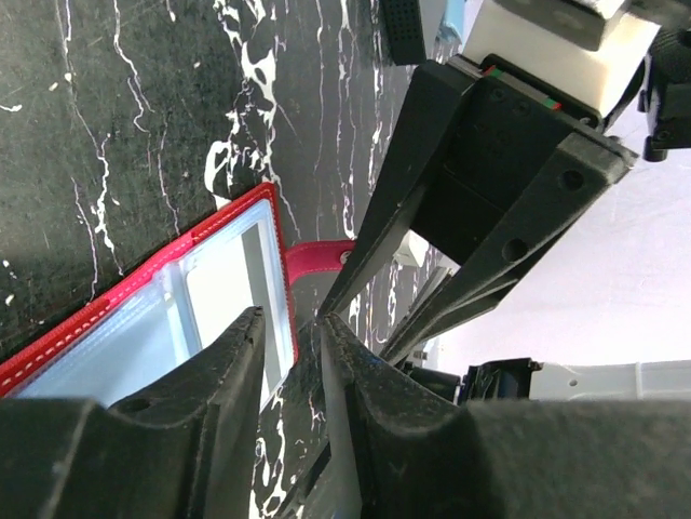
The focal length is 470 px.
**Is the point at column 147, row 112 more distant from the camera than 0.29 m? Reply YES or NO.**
NO

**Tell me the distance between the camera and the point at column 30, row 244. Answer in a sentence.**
Along the camera's viewing axis, the point at column 30, row 244 is 0.111 m out.

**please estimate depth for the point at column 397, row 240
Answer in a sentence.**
The depth of the point at column 397, row 240 is 0.226 m.

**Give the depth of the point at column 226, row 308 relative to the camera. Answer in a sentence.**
The range from the camera to the point at column 226, row 308 is 0.183 m.

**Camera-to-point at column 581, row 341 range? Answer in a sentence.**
The distance from the camera to the point at column 581, row 341 comes out to 0.718 m.

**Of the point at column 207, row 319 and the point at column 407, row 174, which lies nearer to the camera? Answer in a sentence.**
Comparing the point at column 207, row 319 with the point at column 407, row 174, the nearer to the camera is the point at column 207, row 319.

